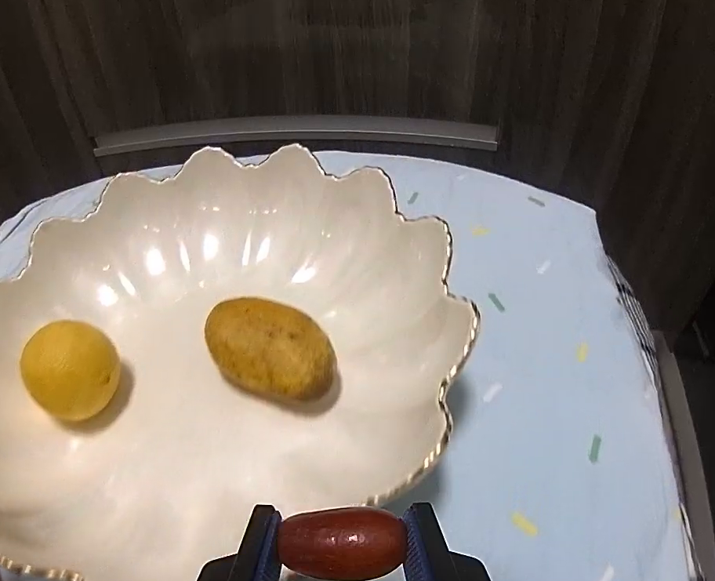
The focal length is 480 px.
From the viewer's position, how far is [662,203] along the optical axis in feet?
1.99

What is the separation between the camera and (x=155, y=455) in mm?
226

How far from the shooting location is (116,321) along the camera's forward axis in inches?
11.46

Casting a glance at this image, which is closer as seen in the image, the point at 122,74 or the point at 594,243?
the point at 594,243

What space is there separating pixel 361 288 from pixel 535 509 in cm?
15.4

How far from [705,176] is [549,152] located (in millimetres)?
244

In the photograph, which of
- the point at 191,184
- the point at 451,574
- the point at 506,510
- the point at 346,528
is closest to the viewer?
the point at 451,574

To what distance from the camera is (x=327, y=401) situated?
0.810ft

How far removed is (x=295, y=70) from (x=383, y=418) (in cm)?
48.8

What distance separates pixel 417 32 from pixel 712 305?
60.2cm

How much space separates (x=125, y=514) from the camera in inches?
7.87

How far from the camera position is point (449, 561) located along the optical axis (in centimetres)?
8.2

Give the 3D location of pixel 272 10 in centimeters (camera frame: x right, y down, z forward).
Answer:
(-9.5, -34.0, 50.5)

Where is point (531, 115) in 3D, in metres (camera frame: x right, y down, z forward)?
(0.219, -0.232, 0.567)

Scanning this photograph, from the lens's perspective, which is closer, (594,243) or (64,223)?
(64,223)

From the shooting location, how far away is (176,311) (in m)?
0.30

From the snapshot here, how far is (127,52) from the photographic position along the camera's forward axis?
1.775 feet

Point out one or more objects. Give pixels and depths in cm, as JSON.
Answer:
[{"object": "bowl", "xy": [397, 354], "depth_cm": 24.5}, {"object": "cloth", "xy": [554, 401], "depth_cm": 24.6}, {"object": "dark red oblong fruit", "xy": [340, 543], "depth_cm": 9.9}]
